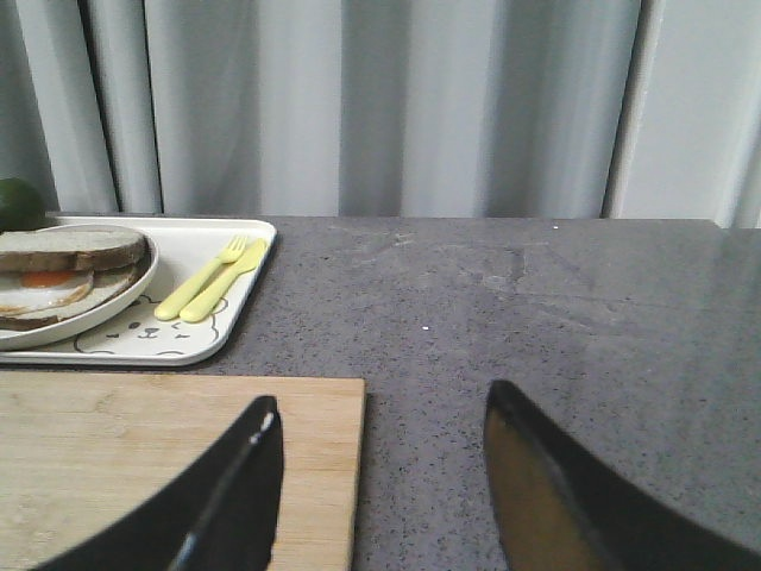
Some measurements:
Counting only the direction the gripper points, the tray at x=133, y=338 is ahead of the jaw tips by 13.0in.
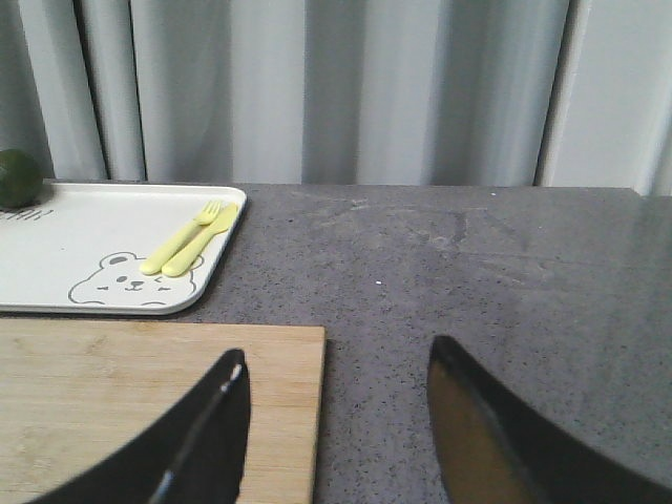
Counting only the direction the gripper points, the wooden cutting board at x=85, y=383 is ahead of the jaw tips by 7.9in.
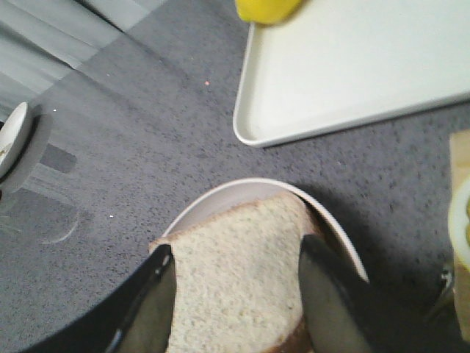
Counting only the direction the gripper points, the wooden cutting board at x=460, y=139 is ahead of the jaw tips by 2.6in.
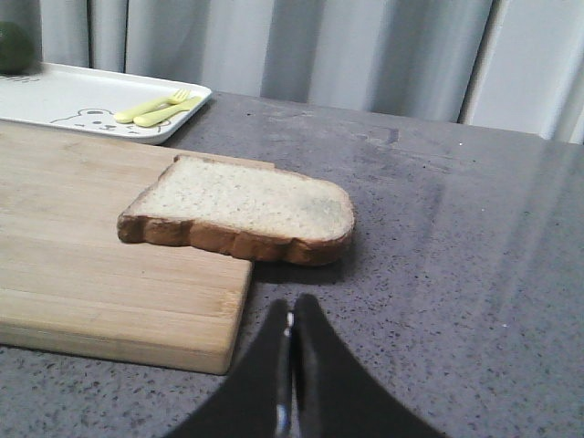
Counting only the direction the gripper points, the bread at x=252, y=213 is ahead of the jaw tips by 6.3in.
